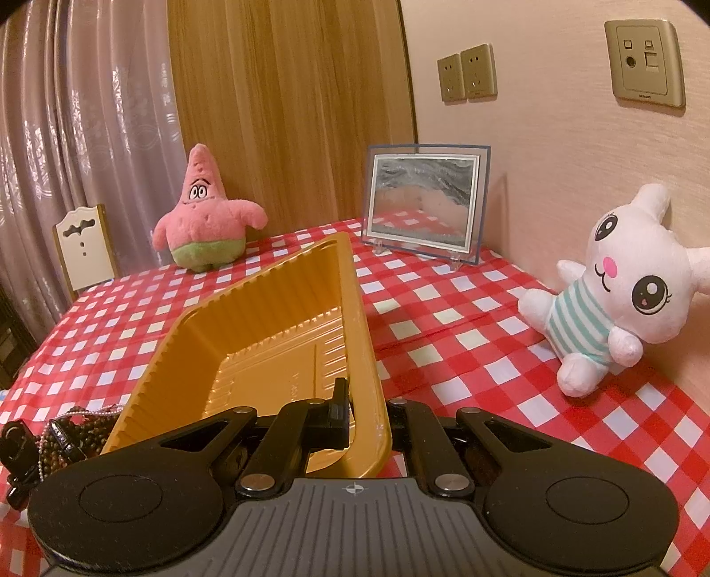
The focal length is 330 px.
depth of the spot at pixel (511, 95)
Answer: 34.8 centimetres
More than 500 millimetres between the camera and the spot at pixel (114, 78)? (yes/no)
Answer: yes
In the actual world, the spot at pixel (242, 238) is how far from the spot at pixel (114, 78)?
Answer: 134.0 centimetres
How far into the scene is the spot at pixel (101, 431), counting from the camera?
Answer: 23.7 centimetres
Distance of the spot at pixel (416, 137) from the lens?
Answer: 67.3 centimetres
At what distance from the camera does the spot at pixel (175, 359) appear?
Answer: 24.9 centimetres
